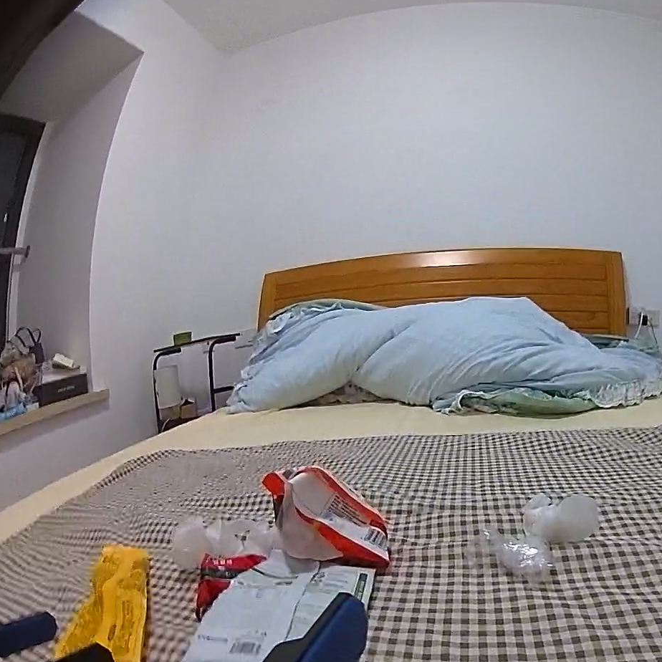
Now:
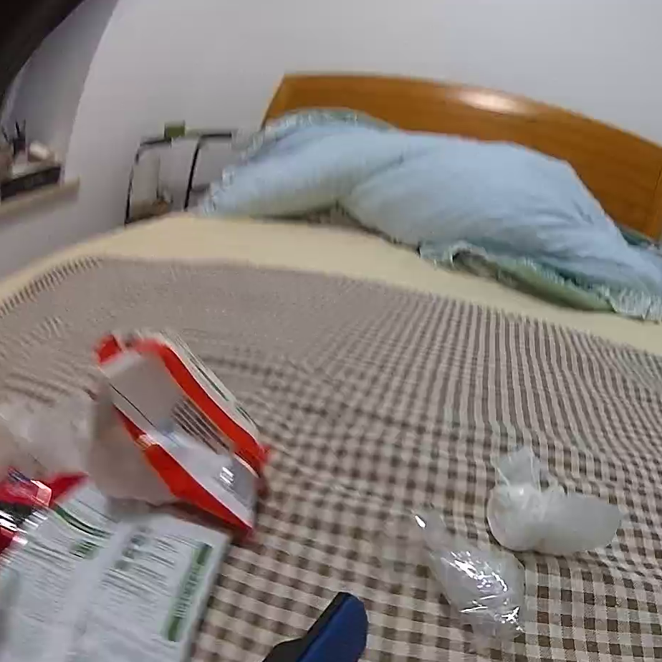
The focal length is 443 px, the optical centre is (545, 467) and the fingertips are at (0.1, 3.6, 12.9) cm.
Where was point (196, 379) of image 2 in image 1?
[340, 485]
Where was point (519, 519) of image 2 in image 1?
[539, 523]
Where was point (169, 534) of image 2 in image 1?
[337, 571]
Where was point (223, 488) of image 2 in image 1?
[369, 542]
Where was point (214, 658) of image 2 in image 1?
[379, 630]
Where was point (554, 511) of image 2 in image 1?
[558, 511]
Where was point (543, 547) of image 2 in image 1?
[559, 537]
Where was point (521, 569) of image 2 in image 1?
[549, 550]
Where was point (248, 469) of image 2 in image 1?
[380, 532]
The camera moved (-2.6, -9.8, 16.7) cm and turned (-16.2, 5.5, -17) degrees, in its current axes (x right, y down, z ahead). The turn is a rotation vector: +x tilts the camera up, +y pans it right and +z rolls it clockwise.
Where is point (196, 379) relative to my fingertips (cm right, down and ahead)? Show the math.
Match in image 1: (340, 485)
Lens distortion: too large to triangulate
Depth by eye ≈ 16.9 cm
Right of the camera ≈ -17.7 cm
Down from the camera ≈ -4.5 cm
Offset = (right, down, depth) - fingertips = (-17.7, -4.5, 16.9) - (0.1, 3.6, 12.9) = (-17.8, -8.1, 4.0) cm
Would the fingertips close on that exact spot? no
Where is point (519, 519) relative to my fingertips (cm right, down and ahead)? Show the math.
Match in image 1: (539, 523)
Lens distortion: small
Without the rotation = (539, 523) rotated by (16.2, -5.5, 17) degrees = (499, 388)
Shift in y = 388 - 519 = -131 px
Pixels from centre = 388 - 467 = -79 px
Depth = (focal length * move down - pixels from centre * move ahead) / shift = (443 * (-9.8) - (-79) * 16.7) / (-131) = (-4341.4 - (-1319.3)) / (-131) = -3022.1 / (-131) = 23.1 cm
Right of the camera = (x - centre x) * depth / focal length = (519 - 545) * 23.1 / 443 = -1.4 cm
Down from the camera = (y - centre y) * depth / focal length = (519 - 467) * 23.1 / 443 = 2.7 cm
Offset = (right, down, depth) - fingertips = (-1.4, 2.7, 23.1) - (0.1, 3.6, 12.9) = (-1.5, -0.9, 10.2) cm
Would the fingertips close on that exact spot? no
